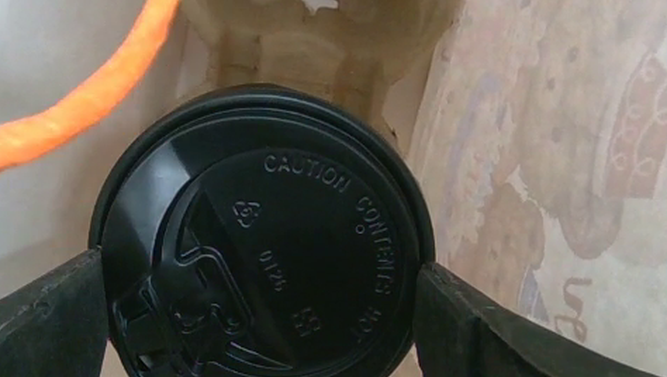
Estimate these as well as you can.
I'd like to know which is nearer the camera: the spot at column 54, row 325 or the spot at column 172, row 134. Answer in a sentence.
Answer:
The spot at column 54, row 325 is closest.
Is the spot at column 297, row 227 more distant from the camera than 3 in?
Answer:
Yep.
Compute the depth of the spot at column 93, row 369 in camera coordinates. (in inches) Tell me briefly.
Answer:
Somewhere near 5.1 in.
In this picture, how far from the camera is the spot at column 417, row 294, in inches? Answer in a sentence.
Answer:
Its depth is about 5.6 in.
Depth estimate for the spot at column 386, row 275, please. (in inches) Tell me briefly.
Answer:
Roughly 5.7 in.
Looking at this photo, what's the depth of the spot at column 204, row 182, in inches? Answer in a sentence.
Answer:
I'd estimate 5.5 in.
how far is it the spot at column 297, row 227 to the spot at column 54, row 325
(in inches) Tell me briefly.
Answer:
2.3 in or so.
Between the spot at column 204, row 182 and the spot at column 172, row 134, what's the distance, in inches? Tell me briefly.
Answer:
Roughly 0.5 in in a straight line.
